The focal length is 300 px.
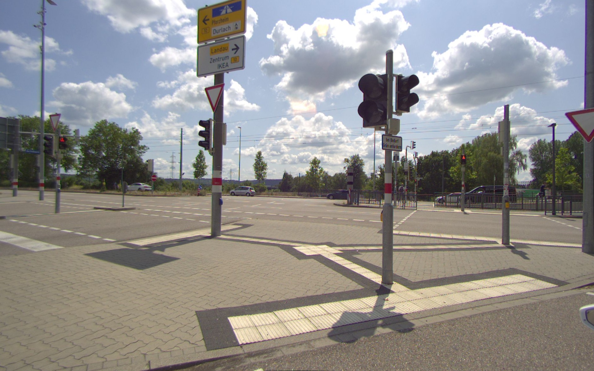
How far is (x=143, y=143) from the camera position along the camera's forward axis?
228 feet

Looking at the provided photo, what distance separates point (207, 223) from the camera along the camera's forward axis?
10764 mm

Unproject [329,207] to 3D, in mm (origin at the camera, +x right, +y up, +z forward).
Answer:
(1753, -1105, 17795)

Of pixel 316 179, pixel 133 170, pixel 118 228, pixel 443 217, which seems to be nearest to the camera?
pixel 118 228

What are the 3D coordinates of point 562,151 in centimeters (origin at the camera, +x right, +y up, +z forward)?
(3497, 461, 4049)

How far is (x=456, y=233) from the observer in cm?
936

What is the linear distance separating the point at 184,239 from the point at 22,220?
22.1 ft

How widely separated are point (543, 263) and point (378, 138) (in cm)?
415

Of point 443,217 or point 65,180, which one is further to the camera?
point 65,180

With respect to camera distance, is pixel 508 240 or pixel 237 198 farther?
pixel 237 198

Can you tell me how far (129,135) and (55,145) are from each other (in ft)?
206

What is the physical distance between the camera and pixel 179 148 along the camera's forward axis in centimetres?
6088

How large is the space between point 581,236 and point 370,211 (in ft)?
26.9

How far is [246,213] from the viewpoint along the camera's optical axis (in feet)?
46.1

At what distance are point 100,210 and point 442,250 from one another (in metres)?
14.2

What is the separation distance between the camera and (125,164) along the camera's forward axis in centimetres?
6273

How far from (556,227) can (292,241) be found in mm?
9831

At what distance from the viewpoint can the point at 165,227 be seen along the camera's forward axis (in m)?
9.70

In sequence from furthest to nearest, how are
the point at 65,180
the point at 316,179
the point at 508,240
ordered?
the point at 65,180, the point at 316,179, the point at 508,240

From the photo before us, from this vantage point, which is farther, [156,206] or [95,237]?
[156,206]

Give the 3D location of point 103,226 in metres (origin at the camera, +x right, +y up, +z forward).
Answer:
(-6.10, -1.16, 9.48)

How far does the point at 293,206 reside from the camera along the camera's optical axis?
17668 mm

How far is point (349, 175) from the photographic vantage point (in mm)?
21149
